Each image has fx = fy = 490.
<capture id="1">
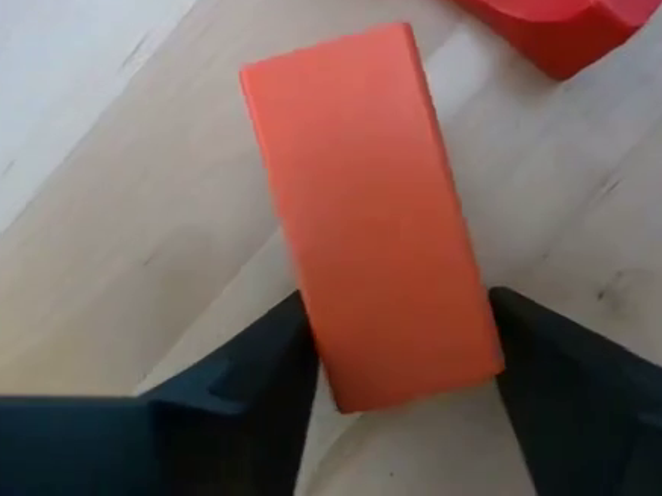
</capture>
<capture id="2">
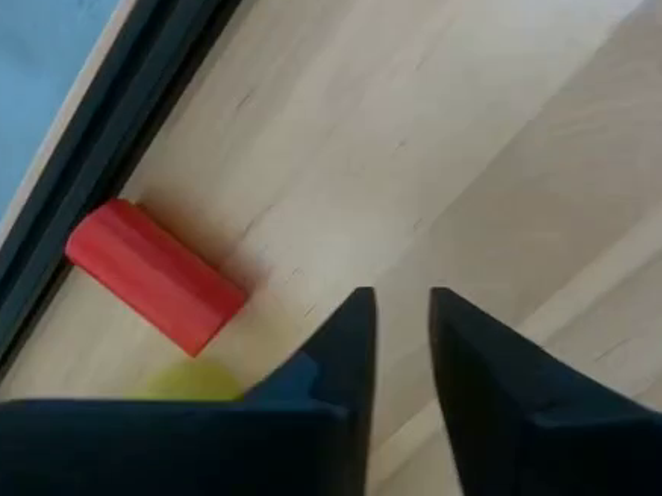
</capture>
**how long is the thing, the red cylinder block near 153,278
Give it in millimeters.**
63

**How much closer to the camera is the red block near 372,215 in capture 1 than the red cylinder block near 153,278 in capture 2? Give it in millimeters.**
98

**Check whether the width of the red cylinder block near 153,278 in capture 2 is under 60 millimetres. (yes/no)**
yes

